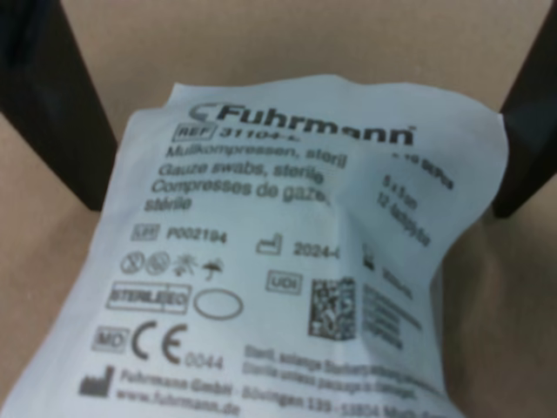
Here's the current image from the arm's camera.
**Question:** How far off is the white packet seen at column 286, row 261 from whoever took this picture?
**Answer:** roughly 75 millimeters

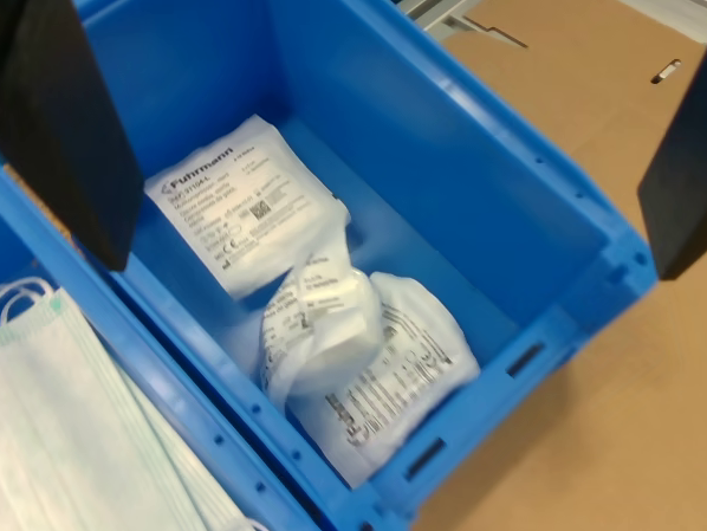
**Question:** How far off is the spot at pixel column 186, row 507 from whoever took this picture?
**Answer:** roughly 319 millimeters

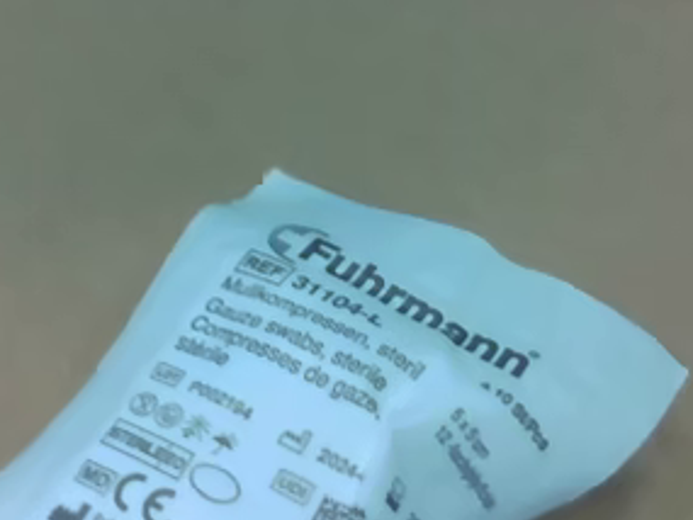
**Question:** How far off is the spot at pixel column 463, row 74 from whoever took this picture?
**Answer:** roughly 263 millimeters

